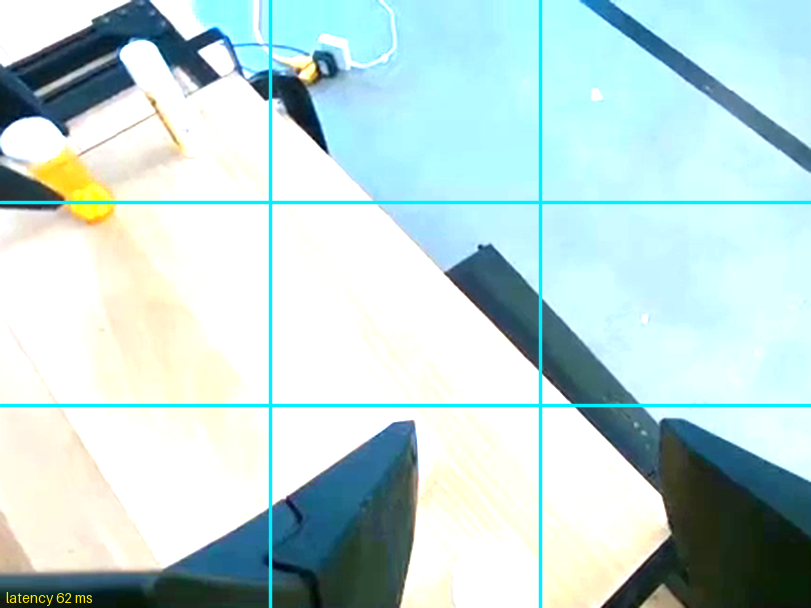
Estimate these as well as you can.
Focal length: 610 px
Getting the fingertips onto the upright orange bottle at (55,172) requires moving 9.6 inches left, 1.0 inches up and 9.4 inches forward.
